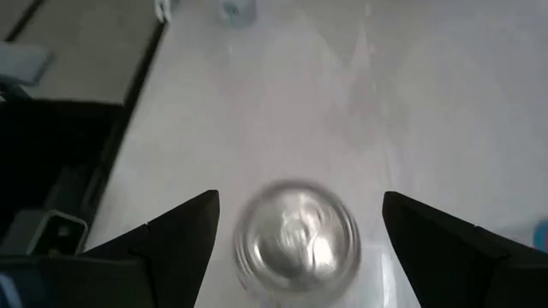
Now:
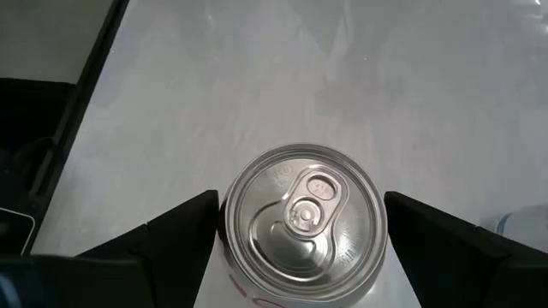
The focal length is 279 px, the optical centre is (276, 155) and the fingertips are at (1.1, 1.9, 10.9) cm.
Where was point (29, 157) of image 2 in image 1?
[83, 173]
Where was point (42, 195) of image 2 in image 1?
[91, 205]
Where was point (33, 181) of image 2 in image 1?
[85, 193]
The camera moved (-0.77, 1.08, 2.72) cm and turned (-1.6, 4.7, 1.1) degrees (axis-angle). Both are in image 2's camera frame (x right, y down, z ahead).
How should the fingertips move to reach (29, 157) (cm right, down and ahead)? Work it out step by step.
In image 1: (83, 173)
Lens distortion: small
Without the rotation = (83, 173) rotated by (1.6, -4.7, -1.1) degrees = (48, 170)
Disparity in x = 48 - 29 = 19 px
Pixels from centre = 48 - 276 = -228 px
Depth = (focal length × move right - pixels from centre × move ahead) / disparity = (279 × (-0.77) - (-228) × 2.72) / 19 = (-214.83 - (-620.16)) / 19 = 405.33 / 19 = 21.3 cm
Right of the camera ≈ -19.2 cm
Down from the camera ≈ 0.2 cm
Offset = (right, down, depth) - fingertips = (-19.2, 0.2, 21.3) - (1.1, 1.9, 10.9) = (-20.3, -1.7, 10.4) cm
Is that point where the fingertips would close? no
